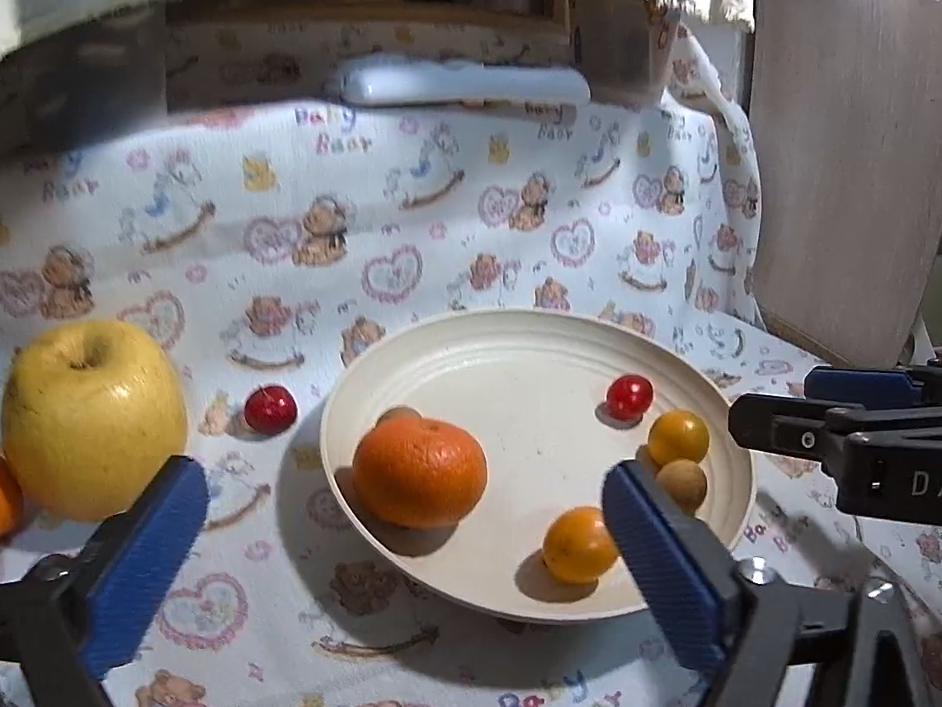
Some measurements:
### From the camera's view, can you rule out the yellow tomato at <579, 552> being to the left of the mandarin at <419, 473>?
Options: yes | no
yes

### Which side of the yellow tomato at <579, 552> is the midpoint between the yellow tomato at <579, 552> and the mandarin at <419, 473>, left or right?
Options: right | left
left

